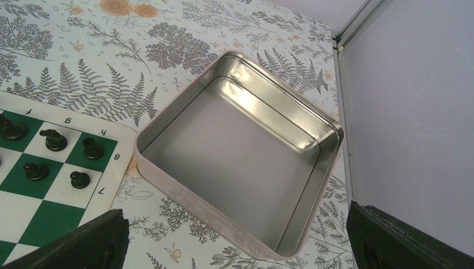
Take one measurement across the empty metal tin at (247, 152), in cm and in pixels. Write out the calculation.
Real size: about 19.2 cm
Endpoints: (200, 219), (292, 90)
Apparent size = sqrt((292 - 200)^2 + (219 - 90)^2) = 158 px
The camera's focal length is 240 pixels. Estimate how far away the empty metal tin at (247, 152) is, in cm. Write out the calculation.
Distance = focal length * real size / apparent size = 240 * 19.2 / 158 = 29.2 cm
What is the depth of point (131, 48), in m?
0.322
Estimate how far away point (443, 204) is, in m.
0.257
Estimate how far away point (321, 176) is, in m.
0.284
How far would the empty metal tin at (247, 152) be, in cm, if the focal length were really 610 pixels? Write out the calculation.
Distance = focal length * real size / apparent size = 610 * 19.2 / 158 = 74.1 cm
